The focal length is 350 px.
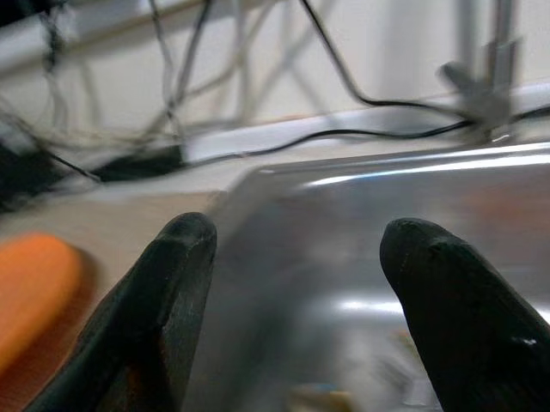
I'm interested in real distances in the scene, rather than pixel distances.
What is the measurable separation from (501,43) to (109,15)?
0.452 meters

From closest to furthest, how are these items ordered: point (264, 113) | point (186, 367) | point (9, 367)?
point (186, 367), point (9, 367), point (264, 113)

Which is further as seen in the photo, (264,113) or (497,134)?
(264,113)

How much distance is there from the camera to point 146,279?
0.212ft

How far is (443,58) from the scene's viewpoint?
36.5cm

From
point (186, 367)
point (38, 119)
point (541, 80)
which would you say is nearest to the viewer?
point (186, 367)

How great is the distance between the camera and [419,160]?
0.332m

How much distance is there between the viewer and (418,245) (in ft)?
0.271

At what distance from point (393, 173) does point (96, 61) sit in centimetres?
45.6

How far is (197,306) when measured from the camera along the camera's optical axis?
7.9 centimetres

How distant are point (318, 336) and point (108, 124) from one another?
458mm

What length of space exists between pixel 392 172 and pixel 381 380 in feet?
0.650

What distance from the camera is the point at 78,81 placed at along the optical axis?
21.20 inches

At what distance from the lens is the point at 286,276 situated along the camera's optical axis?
1.163ft

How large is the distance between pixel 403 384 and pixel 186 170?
36.5cm

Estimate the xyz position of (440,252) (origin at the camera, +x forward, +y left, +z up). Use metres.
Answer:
(0.075, -0.037, -0.011)

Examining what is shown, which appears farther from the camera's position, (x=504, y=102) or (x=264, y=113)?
(x=264, y=113)

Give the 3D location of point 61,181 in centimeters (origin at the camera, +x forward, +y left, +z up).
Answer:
(58.2, 36.2, 3.3)

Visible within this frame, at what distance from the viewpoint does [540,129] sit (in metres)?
0.327

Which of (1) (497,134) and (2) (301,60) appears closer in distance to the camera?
(1) (497,134)

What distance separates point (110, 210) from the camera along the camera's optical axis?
1.351ft

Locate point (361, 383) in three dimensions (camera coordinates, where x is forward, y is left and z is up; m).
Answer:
(0.325, -0.084, -0.175)

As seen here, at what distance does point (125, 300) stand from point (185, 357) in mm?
20
